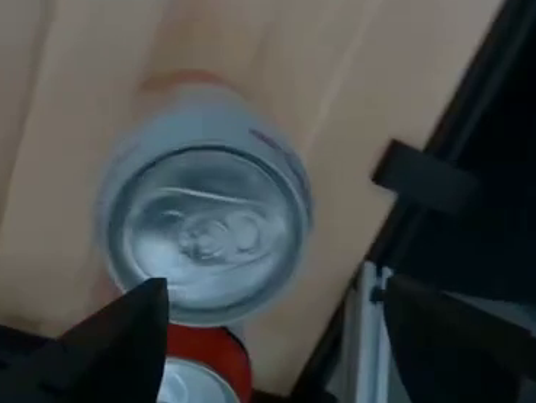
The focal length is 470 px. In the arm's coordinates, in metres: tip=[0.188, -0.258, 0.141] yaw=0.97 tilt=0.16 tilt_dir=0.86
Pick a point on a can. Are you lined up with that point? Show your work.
Can: pixel (204, 204)
Going straight down, the gripper lands at: (252, 258)
Error right in the picture ≈ -0.013 m
Error up in the picture ≈ 0.017 m
Picture right, in the arm's axes = (cos(yaw), sin(yaw)) = (cos(0.97), sin(0.97)) = (0.565, 0.825)
Picture up, in the arm's axes = (-sin(yaw), cos(yaw)) = (-0.825, 0.565)
Move = error right × picture right + error up × picture up = -0.013 × (0.565, 0.825) + 0.017 × (-0.825, 0.565) = (-0.021, -0.001) m
New position = tip + move = (0.188, -0.258) + (-0.021, -0.001) = (0.167, -0.259) m
Length of the move = √((-0.021)² + (-0.001)²) = 0.021 m
Lined up (within 0.02 m)? 0.021 ≥ 0.02, so no
